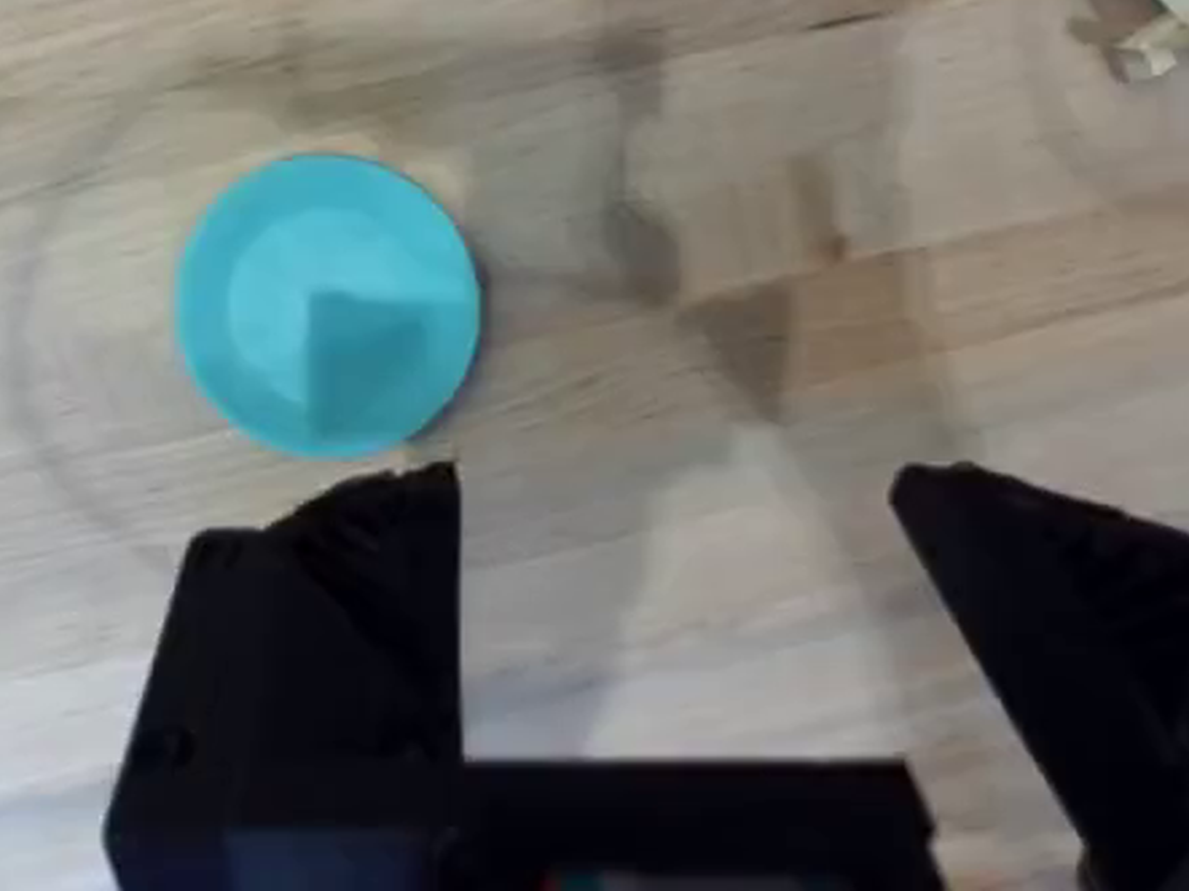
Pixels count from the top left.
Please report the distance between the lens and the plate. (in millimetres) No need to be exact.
373 mm
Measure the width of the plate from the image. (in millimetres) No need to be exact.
114 mm
